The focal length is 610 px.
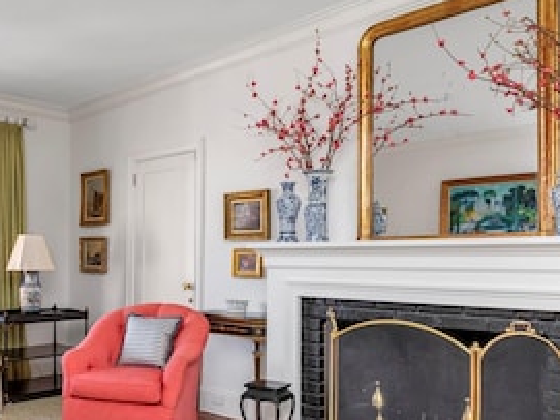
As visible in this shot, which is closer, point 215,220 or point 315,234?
point 315,234

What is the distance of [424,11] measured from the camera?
140 inches

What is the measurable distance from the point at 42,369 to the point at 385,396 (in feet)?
11.4

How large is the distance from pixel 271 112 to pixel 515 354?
204cm

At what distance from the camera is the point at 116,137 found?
17.6 feet

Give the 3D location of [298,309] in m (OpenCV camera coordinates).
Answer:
(0.09, 0.58, 3.63)

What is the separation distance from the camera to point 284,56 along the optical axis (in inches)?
166

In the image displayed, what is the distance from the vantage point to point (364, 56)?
375cm

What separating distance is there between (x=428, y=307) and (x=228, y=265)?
64.5 inches

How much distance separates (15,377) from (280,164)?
2.91m

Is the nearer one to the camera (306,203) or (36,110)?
(306,203)

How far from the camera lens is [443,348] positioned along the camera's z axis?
3.17m

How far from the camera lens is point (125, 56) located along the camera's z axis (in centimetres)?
445

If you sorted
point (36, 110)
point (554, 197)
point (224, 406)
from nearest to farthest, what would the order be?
point (554, 197), point (224, 406), point (36, 110)

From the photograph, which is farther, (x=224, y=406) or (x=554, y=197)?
(x=224, y=406)

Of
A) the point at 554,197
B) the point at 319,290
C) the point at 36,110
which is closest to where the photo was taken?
the point at 554,197

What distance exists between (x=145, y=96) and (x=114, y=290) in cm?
171

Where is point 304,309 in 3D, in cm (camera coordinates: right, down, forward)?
(12, 58, 362)

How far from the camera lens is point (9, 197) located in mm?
5128

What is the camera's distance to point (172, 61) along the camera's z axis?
462 centimetres

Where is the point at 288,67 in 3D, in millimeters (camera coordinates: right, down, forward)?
(17, -915, 4186)

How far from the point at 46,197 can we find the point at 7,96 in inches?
39.0

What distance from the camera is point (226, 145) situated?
4.51m
